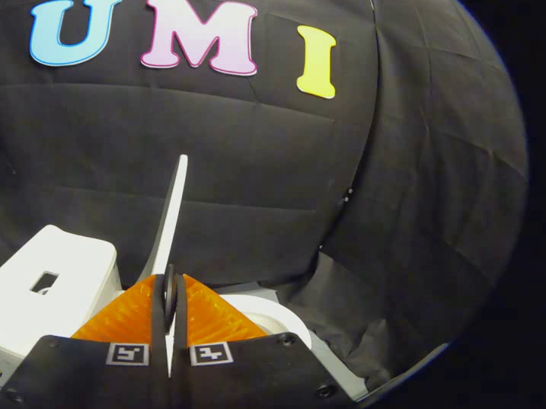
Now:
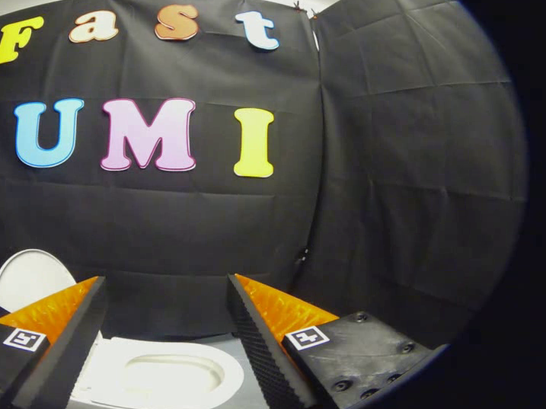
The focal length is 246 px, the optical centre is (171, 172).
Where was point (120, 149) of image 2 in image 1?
[167, 45]
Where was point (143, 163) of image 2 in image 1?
[195, 61]
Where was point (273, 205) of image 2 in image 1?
[332, 131]
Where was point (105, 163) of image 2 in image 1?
[146, 59]
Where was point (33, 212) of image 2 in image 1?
[47, 123]
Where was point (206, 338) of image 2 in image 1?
[233, 286]
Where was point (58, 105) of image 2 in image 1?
[89, 0]
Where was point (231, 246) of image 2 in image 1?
[283, 172]
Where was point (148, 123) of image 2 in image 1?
[202, 21]
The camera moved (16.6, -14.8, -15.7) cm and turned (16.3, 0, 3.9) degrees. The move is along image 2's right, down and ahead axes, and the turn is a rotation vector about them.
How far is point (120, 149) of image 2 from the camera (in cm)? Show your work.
In image 1: (167, 45)
Lens distortion: too large to triangulate
Estimated depth ≈ 97.7 cm
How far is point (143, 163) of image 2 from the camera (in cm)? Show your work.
In image 1: (195, 61)
Lens distortion: too large to triangulate
Estimated depth ≈ 97.2 cm
